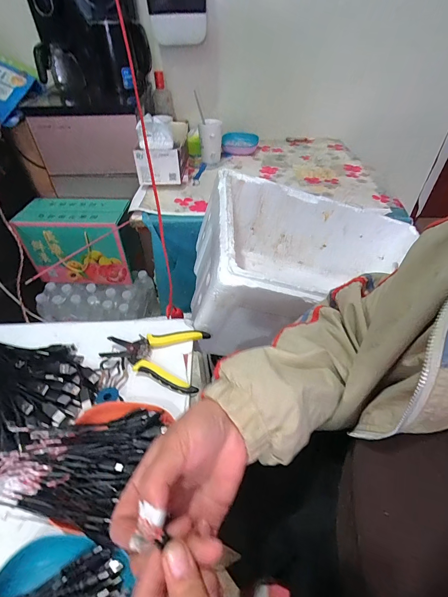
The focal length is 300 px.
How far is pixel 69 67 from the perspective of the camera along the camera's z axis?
2.910 feet

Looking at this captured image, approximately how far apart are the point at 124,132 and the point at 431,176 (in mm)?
1561

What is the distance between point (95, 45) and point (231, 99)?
1.528ft

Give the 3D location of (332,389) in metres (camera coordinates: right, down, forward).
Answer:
(0.107, 0.090, 0.298)

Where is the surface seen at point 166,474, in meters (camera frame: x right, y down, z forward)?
(-0.040, 0.123, 0.211)

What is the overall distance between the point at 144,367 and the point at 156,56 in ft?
3.270

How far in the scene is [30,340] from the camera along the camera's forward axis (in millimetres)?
508

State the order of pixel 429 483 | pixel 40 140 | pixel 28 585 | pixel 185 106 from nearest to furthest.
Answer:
pixel 429 483 < pixel 28 585 < pixel 40 140 < pixel 185 106

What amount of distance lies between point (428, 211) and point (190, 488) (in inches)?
79.28

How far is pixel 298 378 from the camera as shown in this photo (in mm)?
282

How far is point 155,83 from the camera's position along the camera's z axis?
0.950 m

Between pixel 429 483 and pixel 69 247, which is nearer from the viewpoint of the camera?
pixel 429 483

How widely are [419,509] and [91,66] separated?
1184mm

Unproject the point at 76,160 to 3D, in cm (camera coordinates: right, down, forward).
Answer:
(-45.1, -42.0, 92.0)

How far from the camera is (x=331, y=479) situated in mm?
386

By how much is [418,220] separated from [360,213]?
118.0 centimetres

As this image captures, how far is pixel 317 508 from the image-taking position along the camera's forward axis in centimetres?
35.8

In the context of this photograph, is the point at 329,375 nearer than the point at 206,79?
Yes

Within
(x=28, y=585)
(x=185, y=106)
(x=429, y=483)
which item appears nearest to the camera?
(x=429, y=483)

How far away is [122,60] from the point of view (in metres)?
0.831

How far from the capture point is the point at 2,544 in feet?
1.053

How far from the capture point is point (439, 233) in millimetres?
243

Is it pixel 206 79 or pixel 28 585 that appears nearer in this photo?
pixel 28 585
